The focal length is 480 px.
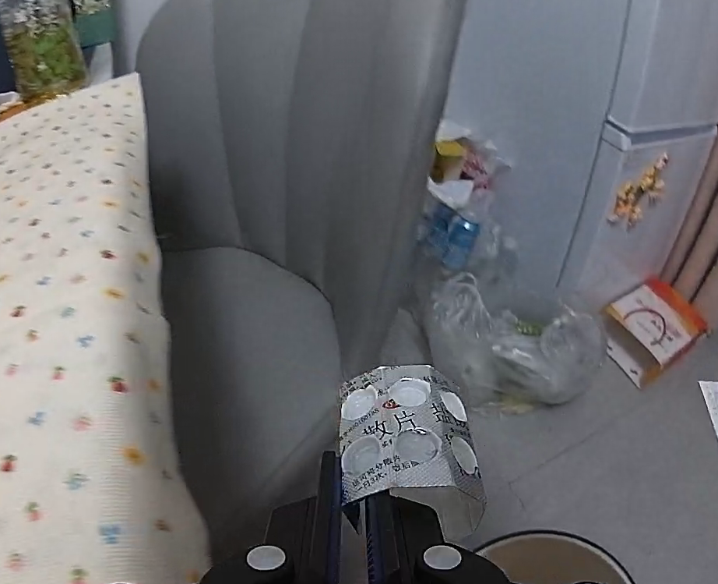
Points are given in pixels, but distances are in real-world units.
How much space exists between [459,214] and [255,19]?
556mm

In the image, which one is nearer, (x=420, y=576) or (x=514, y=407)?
(x=420, y=576)

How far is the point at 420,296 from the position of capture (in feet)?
3.655

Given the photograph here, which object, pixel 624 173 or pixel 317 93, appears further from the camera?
pixel 624 173

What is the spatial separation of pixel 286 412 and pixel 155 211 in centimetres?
38.7

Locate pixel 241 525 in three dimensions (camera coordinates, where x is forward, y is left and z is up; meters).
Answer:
(0.423, 0.117, -0.228)

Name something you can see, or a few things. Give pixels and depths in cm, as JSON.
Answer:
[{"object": "blister pack", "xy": [409, 438], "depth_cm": 11.3}, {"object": "grey chair", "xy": [286, 157], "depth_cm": 58.6}]

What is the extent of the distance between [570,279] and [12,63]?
3.463ft

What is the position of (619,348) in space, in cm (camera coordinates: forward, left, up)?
(106.5, -65.0, -12.6)

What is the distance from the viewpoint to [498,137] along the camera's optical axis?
1023 millimetres

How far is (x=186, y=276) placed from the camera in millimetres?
655

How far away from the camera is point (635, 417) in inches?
37.83

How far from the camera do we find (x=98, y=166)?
0.300m

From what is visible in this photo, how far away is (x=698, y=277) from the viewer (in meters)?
1.055

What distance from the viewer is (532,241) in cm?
104.8

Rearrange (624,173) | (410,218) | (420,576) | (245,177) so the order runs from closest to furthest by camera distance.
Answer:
(420,576) < (410,218) < (245,177) < (624,173)

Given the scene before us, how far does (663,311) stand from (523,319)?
1.600ft

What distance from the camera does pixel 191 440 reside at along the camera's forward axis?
47.0 cm
